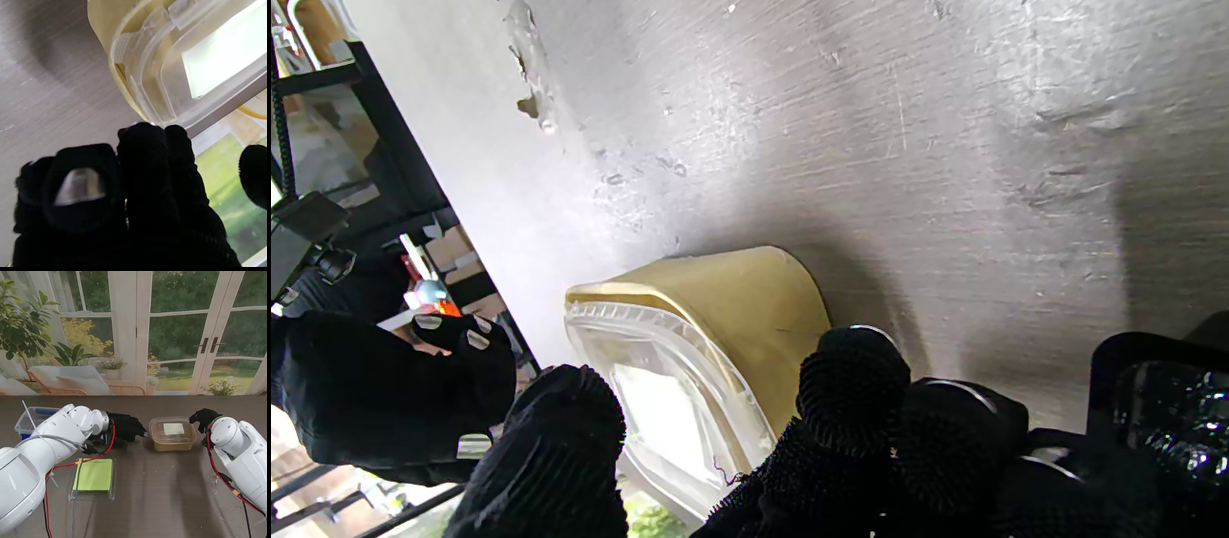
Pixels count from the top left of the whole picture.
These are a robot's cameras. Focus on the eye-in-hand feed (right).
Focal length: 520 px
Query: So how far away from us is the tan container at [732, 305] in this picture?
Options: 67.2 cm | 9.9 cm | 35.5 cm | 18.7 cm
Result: 18.7 cm
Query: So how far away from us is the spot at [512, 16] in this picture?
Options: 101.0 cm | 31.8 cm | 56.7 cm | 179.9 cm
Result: 31.8 cm
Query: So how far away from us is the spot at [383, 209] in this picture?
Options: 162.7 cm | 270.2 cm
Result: 162.7 cm
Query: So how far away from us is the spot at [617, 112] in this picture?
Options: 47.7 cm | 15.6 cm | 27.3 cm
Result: 27.3 cm
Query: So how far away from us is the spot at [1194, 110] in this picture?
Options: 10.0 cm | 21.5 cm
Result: 10.0 cm
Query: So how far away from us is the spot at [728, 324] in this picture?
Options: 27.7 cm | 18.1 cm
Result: 18.1 cm
